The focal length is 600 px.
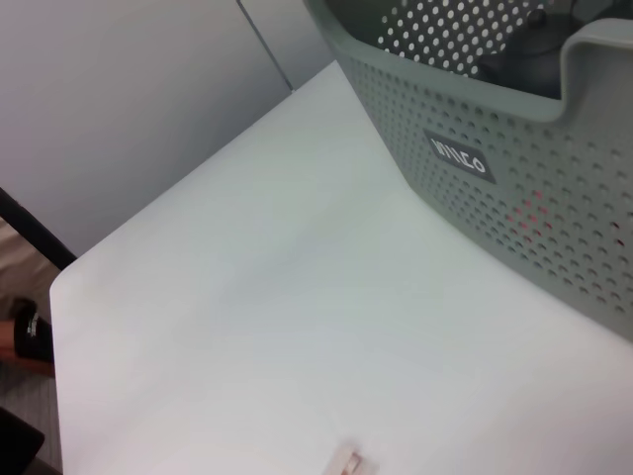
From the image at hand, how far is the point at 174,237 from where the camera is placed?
0.637m

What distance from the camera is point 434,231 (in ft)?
1.441

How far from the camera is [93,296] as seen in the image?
2.092 ft

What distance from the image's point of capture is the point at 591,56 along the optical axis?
0.177 meters

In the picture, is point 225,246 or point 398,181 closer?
point 398,181

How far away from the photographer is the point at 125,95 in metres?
0.771

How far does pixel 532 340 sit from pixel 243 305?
241 mm

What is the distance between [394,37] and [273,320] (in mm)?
234

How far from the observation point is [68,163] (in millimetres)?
790

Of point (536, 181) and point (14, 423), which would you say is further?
point (14, 423)

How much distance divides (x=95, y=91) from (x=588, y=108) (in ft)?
2.246

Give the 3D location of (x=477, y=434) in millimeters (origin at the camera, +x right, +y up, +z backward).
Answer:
(81, -102, -317)

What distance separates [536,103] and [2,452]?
684mm

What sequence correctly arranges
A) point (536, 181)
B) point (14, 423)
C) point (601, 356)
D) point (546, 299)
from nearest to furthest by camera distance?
point (536, 181) → point (601, 356) → point (546, 299) → point (14, 423)

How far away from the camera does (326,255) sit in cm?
48.5

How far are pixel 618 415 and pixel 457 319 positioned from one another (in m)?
0.109

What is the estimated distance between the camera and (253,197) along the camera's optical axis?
24.05 inches

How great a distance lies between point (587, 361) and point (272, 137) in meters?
0.456

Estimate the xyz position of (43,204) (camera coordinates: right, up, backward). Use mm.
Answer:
(-373, 48, -807)

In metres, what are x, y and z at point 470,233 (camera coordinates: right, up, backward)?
(0.096, 0.005, -0.389)

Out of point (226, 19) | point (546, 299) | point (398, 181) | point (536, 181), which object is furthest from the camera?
point (226, 19)

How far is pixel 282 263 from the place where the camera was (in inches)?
20.00

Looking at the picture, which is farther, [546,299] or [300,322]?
[300,322]
